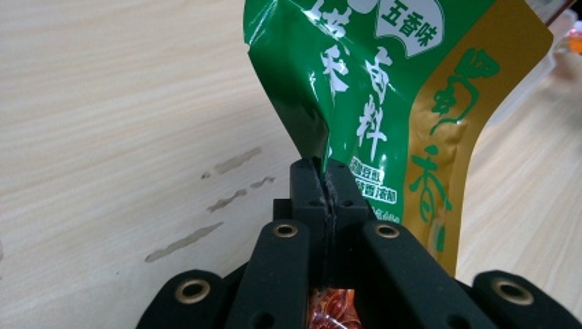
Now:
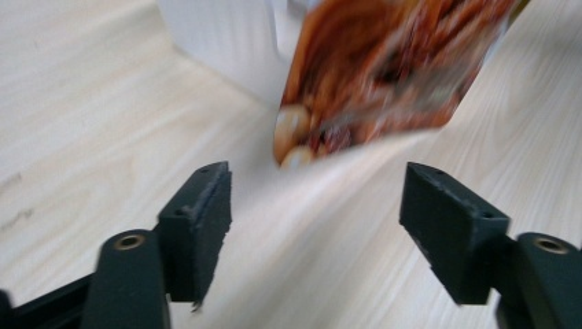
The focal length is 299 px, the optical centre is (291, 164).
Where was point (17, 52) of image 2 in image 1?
[239, 53]
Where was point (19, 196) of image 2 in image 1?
[259, 166]
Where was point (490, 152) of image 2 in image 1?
out of view
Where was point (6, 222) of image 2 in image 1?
[254, 183]
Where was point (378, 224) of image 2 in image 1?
[514, 259]
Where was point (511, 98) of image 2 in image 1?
out of view
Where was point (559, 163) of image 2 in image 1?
out of view
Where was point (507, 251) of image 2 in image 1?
on the gripper
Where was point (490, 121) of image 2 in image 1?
out of view
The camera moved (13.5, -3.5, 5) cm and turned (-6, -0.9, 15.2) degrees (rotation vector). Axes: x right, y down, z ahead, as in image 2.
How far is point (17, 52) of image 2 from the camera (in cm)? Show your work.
Same point in image 1: (239, 53)
Lens distortion: small
Without the rotation = (239, 53) rotated by (6, 0.9, -15.2) degrees = (209, 35)
Parallax in x = 209 - 17 = 192 px
Pixels from centre = 209 - 291 = -82 px
Depth = (focal length * move right - pixels from centre * move ahead) / parallax = (299 * 13.5 - (-82) * 5) / 192 = (4036.5 - (-410)) / 192 = 4446.5 / 192 = 23.2 cm
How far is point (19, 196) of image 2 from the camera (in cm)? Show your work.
Same point in image 1: (259, 166)
Lens distortion: small
Without the rotation = (259, 166) rotated by (6, 0.9, -15.2) degrees = (261, 143)
Parallax in x = 261 - 19 = 242 px
Pixels from centre = 261 - 291 = -30 px
Depth = (focal length * move right - pixels from centre * move ahead) / parallax = (299 * 13.5 - (-30) * 5) / 242 = (4036.5 - (-150)) / 242 = 4186.5 / 242 = 17.3 cm
